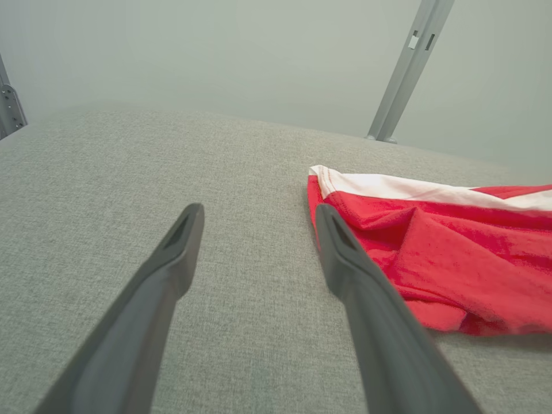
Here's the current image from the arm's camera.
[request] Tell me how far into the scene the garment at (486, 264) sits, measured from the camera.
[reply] Around 7.8 inches.
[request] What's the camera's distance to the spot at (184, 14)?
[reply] Estimated at 21.6 inches.
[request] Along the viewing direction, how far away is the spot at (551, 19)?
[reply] About 23.5 inches from the camera.
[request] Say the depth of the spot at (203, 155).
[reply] The spot at (203, 155) sits about 11.3 inches away.
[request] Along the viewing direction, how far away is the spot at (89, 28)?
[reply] About 21.4 inches.
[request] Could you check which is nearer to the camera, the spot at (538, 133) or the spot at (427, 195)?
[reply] The closer one is the spot at (427, 195).
